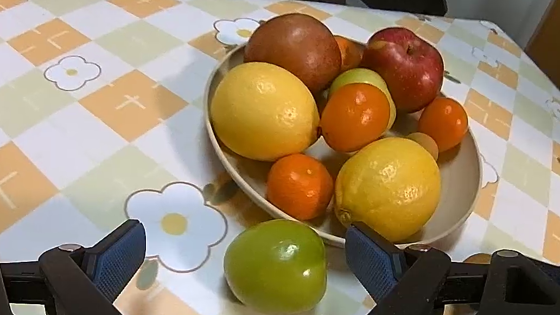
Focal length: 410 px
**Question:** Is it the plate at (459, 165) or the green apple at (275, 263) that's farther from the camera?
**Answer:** The plate is further away.

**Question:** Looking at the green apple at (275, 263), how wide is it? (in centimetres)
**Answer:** 5 cm wide.

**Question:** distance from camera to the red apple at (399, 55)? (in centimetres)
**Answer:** I'd estimate 27 cm.

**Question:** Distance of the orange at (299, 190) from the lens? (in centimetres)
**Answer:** Estimated at 21 cm.

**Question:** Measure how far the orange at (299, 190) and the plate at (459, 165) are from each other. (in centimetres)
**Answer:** It comes to 14 cm.

